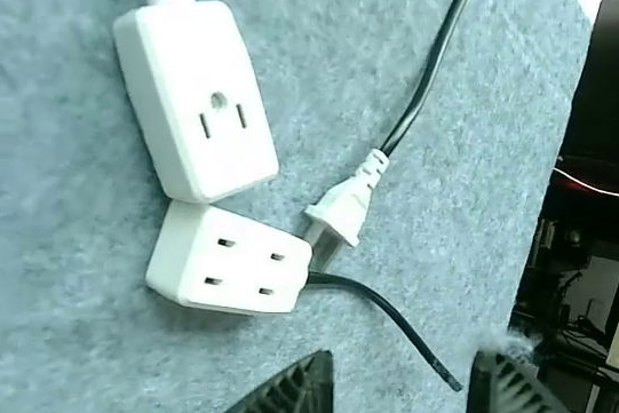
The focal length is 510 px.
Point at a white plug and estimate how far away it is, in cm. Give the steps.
Position in the image: (184, 58)
Endpoints: (134, 106), (251, 64)
Apparent size = √((251 - 134)² + (106 - 64)²) = 124 px
Real size ≈ 3.6 cm
Distance = focal length × real size / apparent size = 510 × 3.6 / 124 = 14.8 cm
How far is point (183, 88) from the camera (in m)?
0.14
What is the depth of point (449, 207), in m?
0.32
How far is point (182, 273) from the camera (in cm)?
16.3
